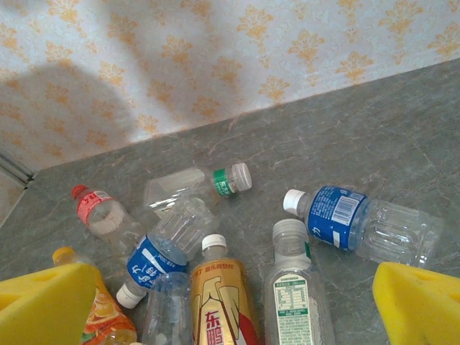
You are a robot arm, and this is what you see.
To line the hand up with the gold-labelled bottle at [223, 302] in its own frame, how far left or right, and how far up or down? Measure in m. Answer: left: 0.010 meters and down: 0.161 meters
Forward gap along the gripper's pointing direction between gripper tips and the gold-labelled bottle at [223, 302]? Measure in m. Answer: 0.119 meters
